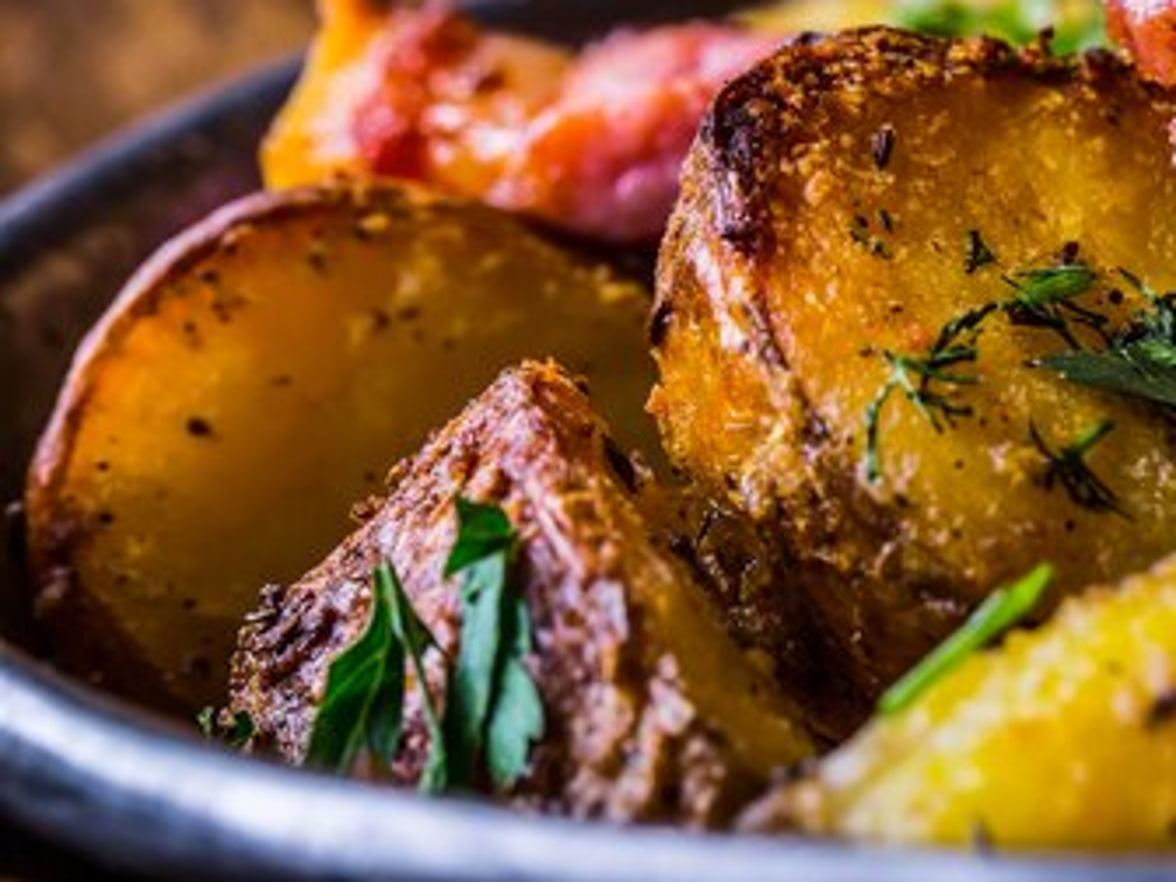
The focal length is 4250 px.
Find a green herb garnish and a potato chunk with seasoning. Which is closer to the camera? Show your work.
Green herb garnish: at (491, 652), depth ≈ 23.8 cm
Potato chunk with seasoning: at (285, 404), depth ≈ 28.8 cm
Compare the depths: 23.8 < 28.8
Closer to the camera: green herb garnish
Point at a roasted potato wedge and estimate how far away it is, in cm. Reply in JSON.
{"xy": [978, 432], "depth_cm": 24.7}
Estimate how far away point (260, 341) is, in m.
0.289
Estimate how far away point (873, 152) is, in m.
0.261
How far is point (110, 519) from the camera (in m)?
0.285
